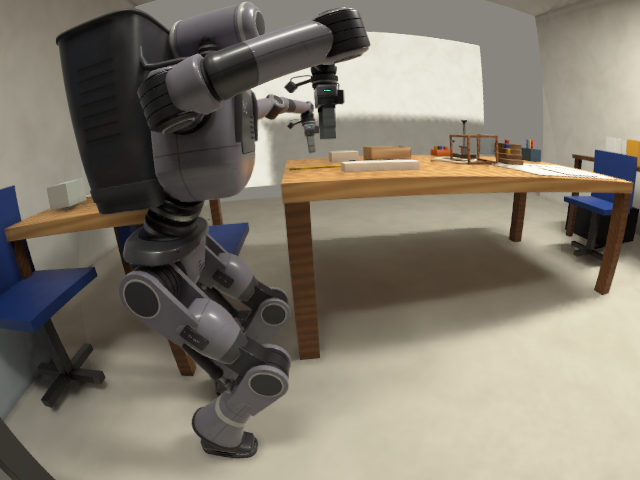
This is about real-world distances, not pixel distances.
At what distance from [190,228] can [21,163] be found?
2189 mm

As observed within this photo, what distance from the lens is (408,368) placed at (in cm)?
118.5

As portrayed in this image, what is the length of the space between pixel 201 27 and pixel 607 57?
4818 millimetres

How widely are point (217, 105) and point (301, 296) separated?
2.865 ft

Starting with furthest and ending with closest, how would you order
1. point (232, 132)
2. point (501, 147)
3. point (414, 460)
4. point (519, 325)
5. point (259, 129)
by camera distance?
point (259, 129), point (501, 147), point (519, 325), point (414, 460), point (232, 132)

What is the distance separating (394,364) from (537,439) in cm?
68.2

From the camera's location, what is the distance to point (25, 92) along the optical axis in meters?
1.419

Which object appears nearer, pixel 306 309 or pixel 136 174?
pixel 136 174

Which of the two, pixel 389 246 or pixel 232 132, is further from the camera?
pixel 389 246

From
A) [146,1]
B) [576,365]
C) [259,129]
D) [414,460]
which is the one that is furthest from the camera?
[259,129]

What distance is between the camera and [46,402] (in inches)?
31.02

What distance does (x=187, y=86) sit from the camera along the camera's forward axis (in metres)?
0.378

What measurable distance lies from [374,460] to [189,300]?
29.07 inches

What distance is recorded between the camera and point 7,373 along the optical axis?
2.613 ft

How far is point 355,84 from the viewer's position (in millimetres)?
5763

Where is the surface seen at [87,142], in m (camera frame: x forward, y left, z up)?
(0.508, 0.502, 0.211)

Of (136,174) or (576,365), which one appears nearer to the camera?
(136,174)

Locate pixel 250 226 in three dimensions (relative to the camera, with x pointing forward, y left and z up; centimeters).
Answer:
(338.4, 77.9, 15.1)

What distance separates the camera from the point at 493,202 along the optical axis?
400.2 centimetres

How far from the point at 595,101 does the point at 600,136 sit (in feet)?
1.655

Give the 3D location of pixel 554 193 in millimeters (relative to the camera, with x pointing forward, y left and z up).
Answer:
(3958, -3826, 759)

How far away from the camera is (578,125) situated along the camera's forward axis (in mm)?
3168

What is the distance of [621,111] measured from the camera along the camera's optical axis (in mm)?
2318
